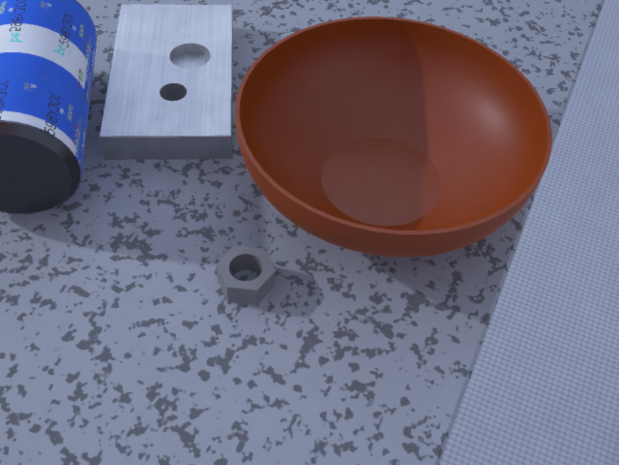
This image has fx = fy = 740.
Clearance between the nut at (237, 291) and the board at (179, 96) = 74 mm
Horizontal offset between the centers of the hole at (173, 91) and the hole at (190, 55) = 35 mm
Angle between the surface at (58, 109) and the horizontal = 50°
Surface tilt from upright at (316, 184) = 66°
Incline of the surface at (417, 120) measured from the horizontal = 27°
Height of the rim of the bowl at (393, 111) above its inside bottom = 52 mm
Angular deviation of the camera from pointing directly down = 39°
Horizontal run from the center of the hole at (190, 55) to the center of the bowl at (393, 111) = 143 mm
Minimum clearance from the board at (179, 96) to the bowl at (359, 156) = 16 mm
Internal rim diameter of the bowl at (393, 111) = 159 mm
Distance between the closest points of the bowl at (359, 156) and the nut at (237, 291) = 20 mm
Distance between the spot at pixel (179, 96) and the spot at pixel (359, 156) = 116 mm
